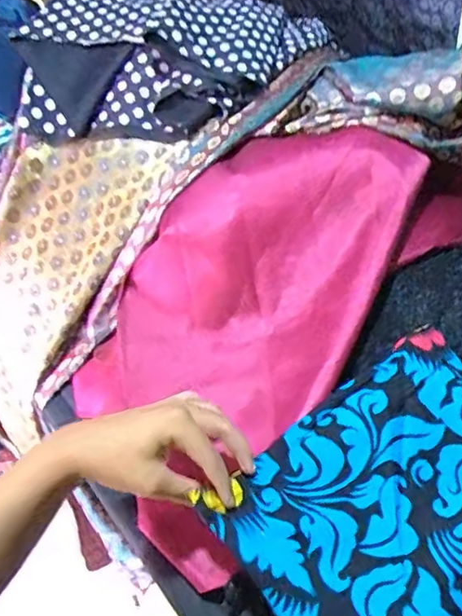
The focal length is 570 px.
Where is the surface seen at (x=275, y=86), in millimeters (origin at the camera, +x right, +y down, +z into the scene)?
(51, -239, 656)

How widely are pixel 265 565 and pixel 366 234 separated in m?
0.34

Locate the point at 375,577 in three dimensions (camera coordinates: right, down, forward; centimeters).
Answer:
(10.2, 19.1, 37.3)

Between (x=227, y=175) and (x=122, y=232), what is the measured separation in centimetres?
12.3

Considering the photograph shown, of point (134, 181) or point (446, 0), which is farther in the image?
point (446, 0)

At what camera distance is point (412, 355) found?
46.3cm

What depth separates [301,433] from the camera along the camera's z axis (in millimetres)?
437

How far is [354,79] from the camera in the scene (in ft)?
2.12

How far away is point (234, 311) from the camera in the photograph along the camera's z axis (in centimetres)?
56.1

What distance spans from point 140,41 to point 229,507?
49.9 centimetres

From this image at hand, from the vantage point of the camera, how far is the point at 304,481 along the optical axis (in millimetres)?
417

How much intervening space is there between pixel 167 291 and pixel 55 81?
267 mm

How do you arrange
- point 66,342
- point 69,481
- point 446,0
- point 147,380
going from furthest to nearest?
point 446,0
point 66,342
point 147,380
point 69,481

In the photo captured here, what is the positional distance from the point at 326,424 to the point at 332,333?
119mm

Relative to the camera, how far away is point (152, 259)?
580 millimetres

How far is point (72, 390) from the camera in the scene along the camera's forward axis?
1.961 feet

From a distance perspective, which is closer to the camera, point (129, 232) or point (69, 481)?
point (69, 481)

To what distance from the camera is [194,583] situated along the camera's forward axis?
439 mm

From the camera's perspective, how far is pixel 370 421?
0.43m

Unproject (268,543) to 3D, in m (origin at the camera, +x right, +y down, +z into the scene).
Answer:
(0.027, 0.170, 0.391)

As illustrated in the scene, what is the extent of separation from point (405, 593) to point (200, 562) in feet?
0.55

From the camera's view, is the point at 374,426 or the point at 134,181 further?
the point at 134,181

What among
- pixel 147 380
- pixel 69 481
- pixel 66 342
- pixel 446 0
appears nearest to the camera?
pixel 69 481
